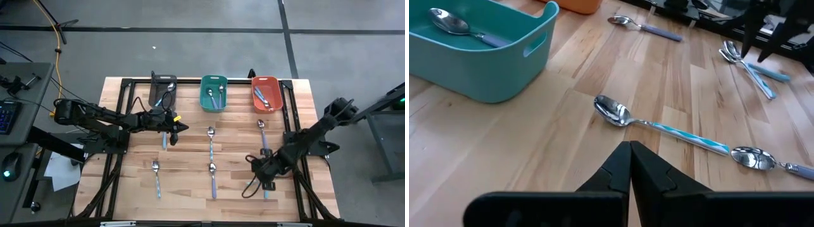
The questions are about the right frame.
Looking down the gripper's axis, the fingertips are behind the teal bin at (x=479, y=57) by 8.0 centimeters.
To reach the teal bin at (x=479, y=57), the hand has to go left.
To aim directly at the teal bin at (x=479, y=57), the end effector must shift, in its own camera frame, up.
